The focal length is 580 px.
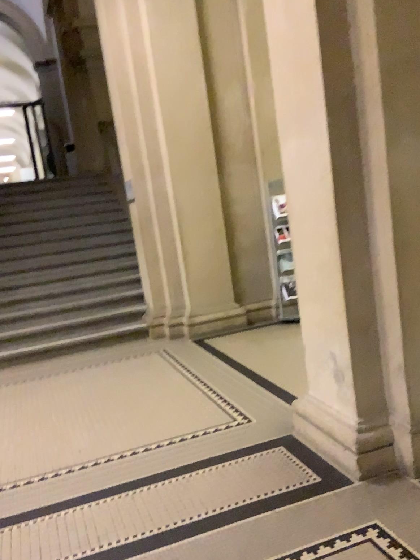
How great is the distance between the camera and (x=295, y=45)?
2.89 metres

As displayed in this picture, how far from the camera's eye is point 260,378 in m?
4.66

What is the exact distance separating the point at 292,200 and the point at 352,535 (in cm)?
174

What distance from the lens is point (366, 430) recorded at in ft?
9.63

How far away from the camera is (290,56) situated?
116 inches

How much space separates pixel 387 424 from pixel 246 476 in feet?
2.61

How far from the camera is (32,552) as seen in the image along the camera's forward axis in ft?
8.62

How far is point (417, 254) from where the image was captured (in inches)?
109

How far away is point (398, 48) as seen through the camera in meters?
2.63

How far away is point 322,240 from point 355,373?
701 millimetres

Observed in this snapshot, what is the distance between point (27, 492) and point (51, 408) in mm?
1416

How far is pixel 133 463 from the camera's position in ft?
11.4

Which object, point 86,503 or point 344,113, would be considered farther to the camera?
point 86,503

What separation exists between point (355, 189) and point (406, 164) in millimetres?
266

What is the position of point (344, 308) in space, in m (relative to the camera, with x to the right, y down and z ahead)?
(0.68, 0.14, 2.88)

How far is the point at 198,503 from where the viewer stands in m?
2.86

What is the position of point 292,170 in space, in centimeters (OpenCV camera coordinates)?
(46, -60, 317)

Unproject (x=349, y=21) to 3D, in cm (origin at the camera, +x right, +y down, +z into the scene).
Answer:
(65, -120, 268)

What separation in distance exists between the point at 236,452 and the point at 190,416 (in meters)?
0.74
